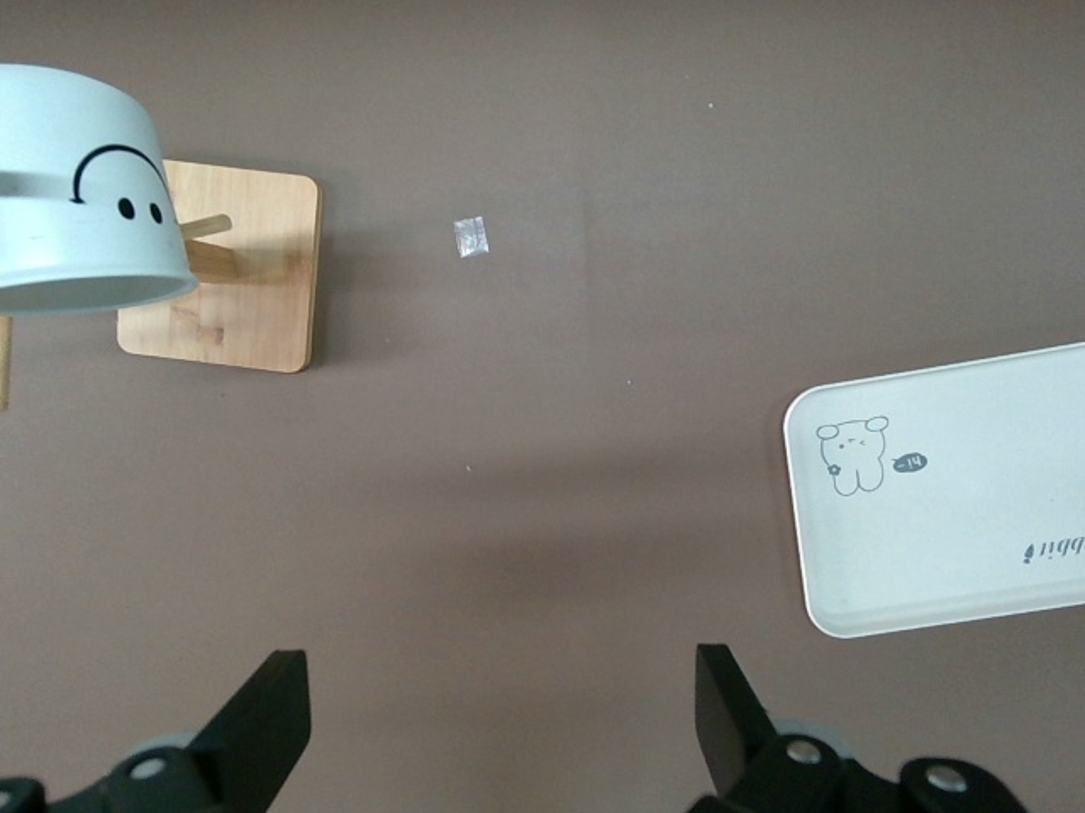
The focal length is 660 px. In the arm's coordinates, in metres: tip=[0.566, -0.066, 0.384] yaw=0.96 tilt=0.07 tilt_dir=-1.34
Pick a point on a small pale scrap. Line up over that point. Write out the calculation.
Small pale scrap: at (473, 236)
Going straight down, the gripper lands at: (558, 422)
Error right in the picture ≈ -0.066 m
Error up in the picture ≈ 0.153 m
Picture right, in the arm's axes = (cos(yaw), sin(yaw)) = (cos(0.96), sin(0.96)) = (0.574, 0.819)
Picture up, in the arm's axes = (-sin(yaw), cos(yaw)) = (-0.819, 0.574)
Move = error right × picture right + error up × picture up = -0.066 × (0.574, 0.819) + 0.153 × (-0.819, 0.574) = (-0.163, 0.034) m
Target = tip + move = (0.566, -0.066) + (-0.163, 0.034) = (0.403, -0.032) m
Distance to move = √((-0.163)² + 0.034²) = 0.167 m
Lined up to begin with (within 0.02 m)? 0.167 ≥ 0.02, so no
